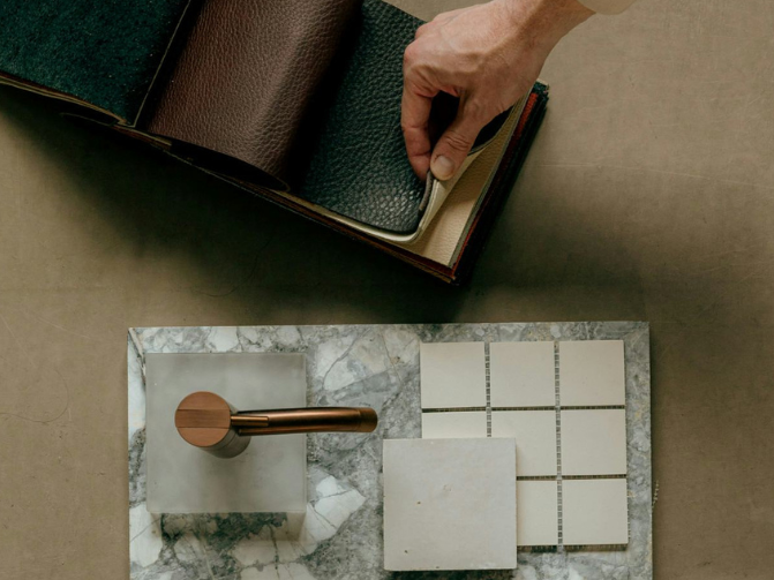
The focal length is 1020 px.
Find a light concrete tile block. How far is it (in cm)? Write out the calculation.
Pixel: (449, 504)
Edges: (383, 499), (516, 509)
Span in pixels = √((516 - 383)² + (509 - 499)²) = 133 px
True span ≈ 10.2 cm
Distance = focal length × true span / span in pixels = 1020 × 10.2 / 133 = 78.2 cm
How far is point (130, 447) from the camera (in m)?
0.802
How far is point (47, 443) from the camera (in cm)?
80.8
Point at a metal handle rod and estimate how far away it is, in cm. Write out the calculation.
Pixel: (305, 421)
Edges: (231, 423), (377, 419)
Span in pixels = √((377 - 231)² + (423 - 419)²) = 146 px
True span ≈ 10.1 cm
Distance = focal length × true span / span in pixels = 1020 × 10.1 / 146 = 70.6 cm
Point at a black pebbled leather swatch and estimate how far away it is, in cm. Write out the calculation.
Pixel: (372, 129)
Edges: (360, 219), (385, 2)
Span in pixels = √((385 - 360)² + (219 - 2)²) = 218 px
True span ≈ 15.9 cm
Distance = focal length × true span / span in pixels = 1020 × 15.9 / 218 = 74.4 cm
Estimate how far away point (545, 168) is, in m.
0.811
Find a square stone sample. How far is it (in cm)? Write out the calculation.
Pixel: (208, 472)
Edges: (216, 354), (231, 512)
Span in pixels = √((231 - 216)² + (512 - 354)²) = 159 px
True span ≈ 12.3 cm
Distance = focal length × true span / span in pixels = 1020 × 12.3 / 159 = 78.9 cm
